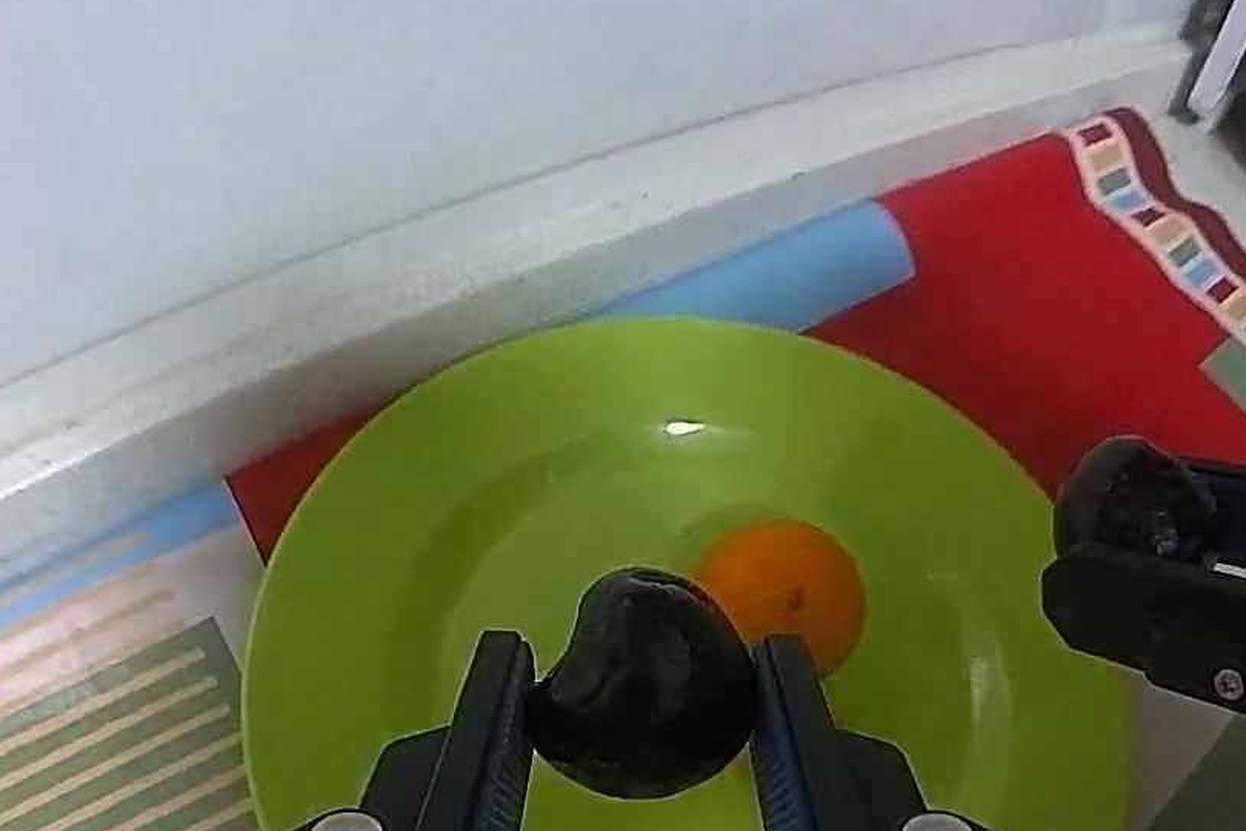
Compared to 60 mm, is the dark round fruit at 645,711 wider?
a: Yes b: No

b

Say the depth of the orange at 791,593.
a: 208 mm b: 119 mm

a

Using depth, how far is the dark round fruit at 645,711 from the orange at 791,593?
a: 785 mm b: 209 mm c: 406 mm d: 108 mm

d

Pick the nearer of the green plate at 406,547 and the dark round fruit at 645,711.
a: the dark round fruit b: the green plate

a

